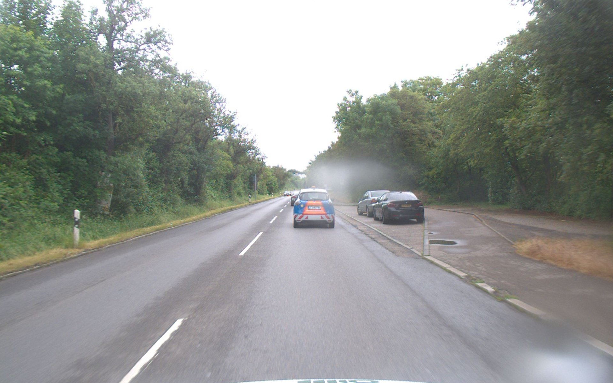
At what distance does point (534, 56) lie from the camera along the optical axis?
455 inches

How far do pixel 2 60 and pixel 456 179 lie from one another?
39323 millimetres

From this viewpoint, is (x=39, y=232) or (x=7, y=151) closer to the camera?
(x=39, y=232)

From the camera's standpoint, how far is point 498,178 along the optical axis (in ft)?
141

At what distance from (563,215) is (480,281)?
23.9 meters

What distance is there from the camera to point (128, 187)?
26738 mm

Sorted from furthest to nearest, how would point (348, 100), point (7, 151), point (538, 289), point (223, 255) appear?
point (348, 100) > point (7, 151) > point (223, 255) > point (538, 289)

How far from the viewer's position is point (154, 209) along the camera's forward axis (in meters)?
30.1

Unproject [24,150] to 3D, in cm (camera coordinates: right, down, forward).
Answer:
(-1054, -132, 1890)

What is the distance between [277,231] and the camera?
19196 mm

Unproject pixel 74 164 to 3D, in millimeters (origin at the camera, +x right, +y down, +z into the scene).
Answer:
(-9774, -927, 21225)

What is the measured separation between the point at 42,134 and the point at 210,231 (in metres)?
8.38

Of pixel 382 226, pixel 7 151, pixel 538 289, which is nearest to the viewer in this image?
pixel 538 289

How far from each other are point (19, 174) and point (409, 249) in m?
13.9

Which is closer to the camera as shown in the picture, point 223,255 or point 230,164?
point 223,255

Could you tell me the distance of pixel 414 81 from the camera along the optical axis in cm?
5961

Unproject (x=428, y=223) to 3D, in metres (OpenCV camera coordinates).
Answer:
(4.94, 1.41, 21.76)

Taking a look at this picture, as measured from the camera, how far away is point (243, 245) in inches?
563

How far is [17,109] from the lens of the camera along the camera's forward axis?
62.6 feet

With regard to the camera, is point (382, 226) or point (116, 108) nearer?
point (116, 108)

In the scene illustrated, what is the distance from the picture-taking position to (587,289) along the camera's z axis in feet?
25.4

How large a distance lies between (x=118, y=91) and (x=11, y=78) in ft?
12.0

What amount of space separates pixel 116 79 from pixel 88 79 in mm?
2879
